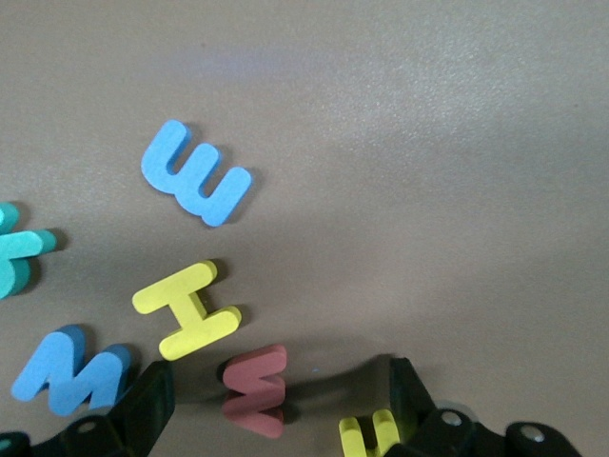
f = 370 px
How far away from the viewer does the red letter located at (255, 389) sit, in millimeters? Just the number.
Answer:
141
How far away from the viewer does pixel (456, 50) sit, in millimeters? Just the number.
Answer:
136
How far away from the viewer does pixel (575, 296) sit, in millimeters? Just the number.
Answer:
149
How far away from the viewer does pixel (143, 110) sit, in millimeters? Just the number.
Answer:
134
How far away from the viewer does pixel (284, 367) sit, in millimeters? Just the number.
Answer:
141
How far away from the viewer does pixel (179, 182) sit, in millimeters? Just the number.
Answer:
131
